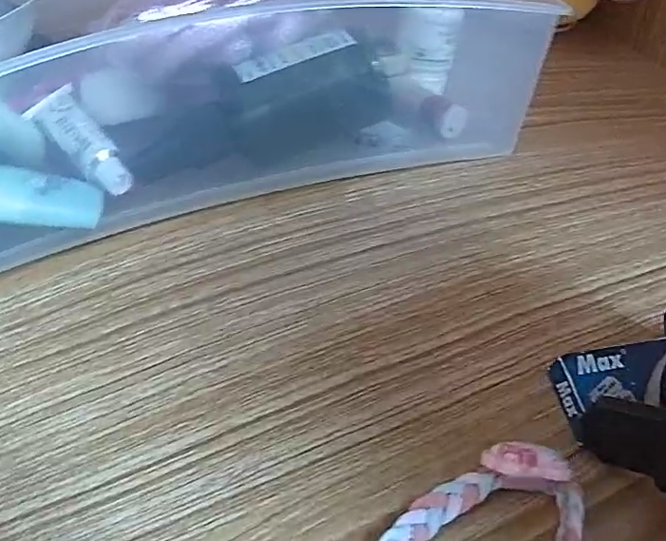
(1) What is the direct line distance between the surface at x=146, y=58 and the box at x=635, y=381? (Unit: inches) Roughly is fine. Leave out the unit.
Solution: 7
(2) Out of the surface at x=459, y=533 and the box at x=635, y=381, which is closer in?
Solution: surface at x=459, y=533
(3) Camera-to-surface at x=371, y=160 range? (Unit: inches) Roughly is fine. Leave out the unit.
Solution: 9
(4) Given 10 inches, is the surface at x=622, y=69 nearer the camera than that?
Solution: No
